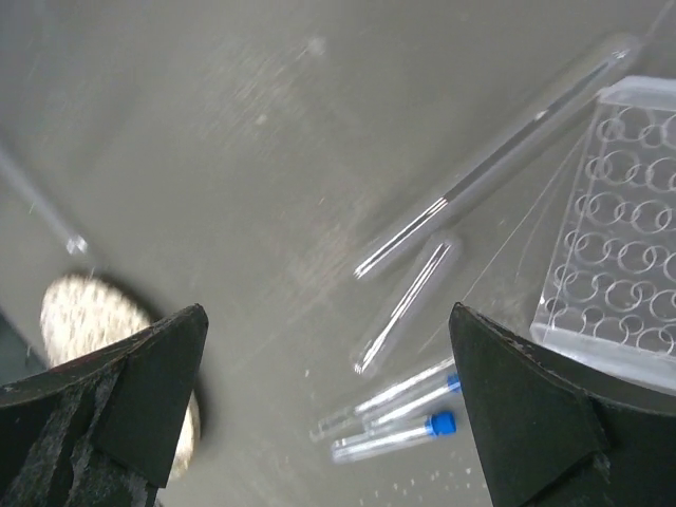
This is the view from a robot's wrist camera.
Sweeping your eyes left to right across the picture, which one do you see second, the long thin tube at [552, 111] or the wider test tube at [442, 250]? the long thin tube
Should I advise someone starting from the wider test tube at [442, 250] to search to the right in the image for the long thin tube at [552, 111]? yes
